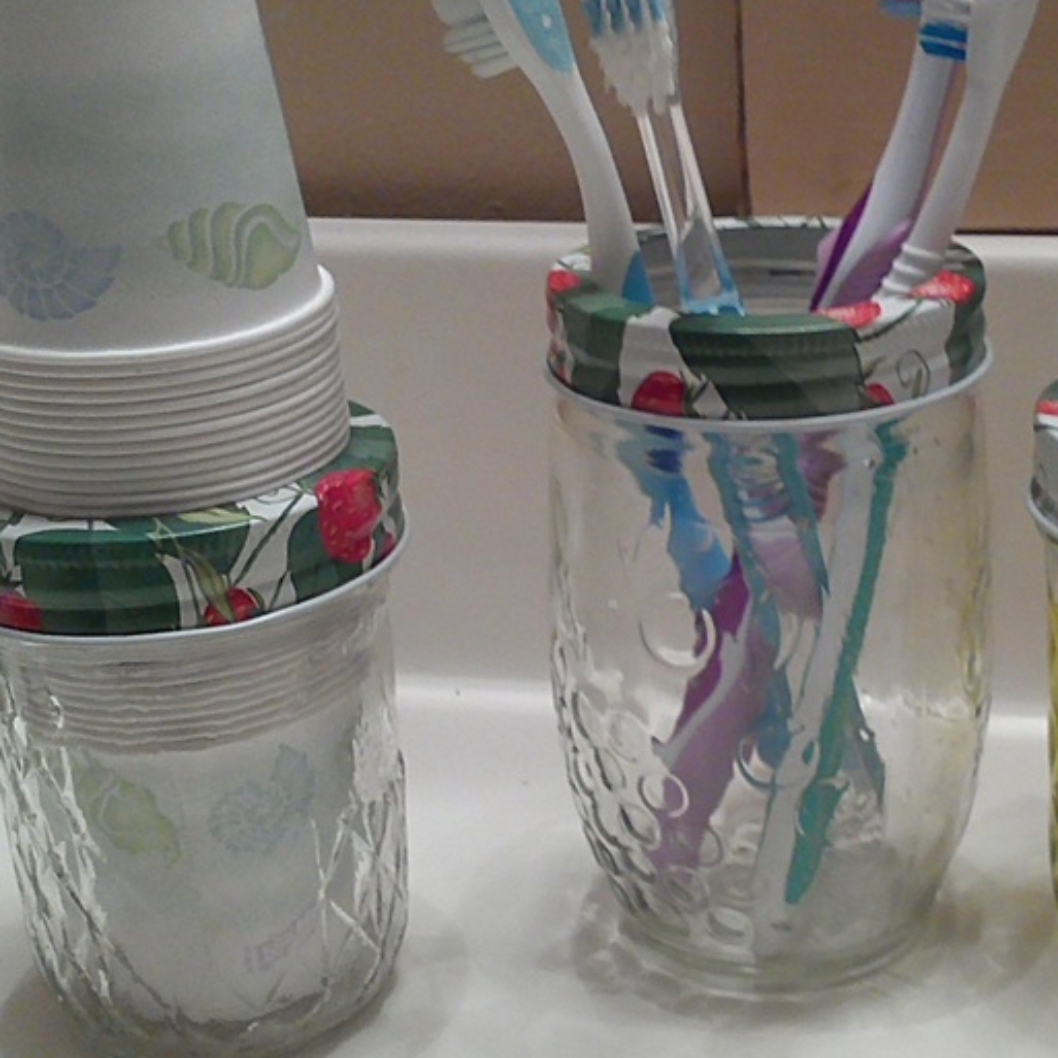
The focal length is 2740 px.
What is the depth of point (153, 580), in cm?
40.1
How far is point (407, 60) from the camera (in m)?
0.562
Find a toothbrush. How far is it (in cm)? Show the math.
Position in the image: (828, 700)
Edges: (766, 951), (885, 427)
Size in pixels = sqrt((885 - 766)^2 + (951 - 427)^2) = 537 px
Real size: about 8.6 cm
Depth = focal length * real size / size in pixels = 2740 * 8.6 / 537 = 43.9 cm
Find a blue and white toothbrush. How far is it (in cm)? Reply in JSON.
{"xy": [933, 73], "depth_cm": 42.2}
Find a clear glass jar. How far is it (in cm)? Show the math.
Position in the image: (772, 609)
Edges: (772, 219), (772, 986)
Size in pixels = 986 - 219 = 767 px
Real size: about 12.5 cm
Depth = focal length * real size / size in pixels = 2740 * 12.5 / 767 = 44.7 cm
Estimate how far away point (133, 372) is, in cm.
40.0
